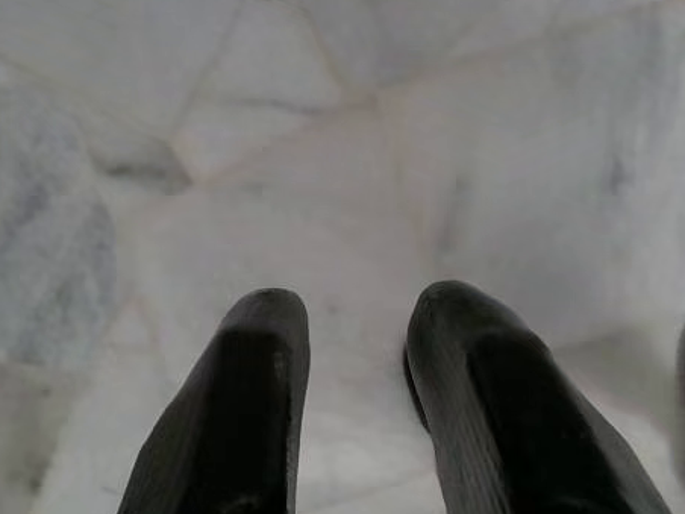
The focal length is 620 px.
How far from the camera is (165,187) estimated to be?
0.684 metres

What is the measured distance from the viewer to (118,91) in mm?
699

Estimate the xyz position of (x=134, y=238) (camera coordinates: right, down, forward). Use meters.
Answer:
(-0.233, -0.020, 0.685)

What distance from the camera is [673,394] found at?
0.636 metres

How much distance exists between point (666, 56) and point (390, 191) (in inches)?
12.52

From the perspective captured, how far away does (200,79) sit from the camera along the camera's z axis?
0.687m

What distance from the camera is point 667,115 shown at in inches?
25.78

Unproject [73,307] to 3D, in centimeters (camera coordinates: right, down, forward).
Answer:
(-30.5, 5.7, 68.7)

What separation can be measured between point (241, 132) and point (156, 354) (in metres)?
0.262

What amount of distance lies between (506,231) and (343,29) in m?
0.280

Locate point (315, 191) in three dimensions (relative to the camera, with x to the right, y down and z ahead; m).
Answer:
(-0.029, -0.069, 0.669)

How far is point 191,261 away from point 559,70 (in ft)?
1.454

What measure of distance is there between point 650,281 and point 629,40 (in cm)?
25.3

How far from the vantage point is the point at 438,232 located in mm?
657

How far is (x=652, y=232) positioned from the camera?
0.648m

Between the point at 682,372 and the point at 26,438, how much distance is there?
71.1 centimetres

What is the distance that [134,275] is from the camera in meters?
0.683

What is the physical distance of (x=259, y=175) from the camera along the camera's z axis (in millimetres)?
675
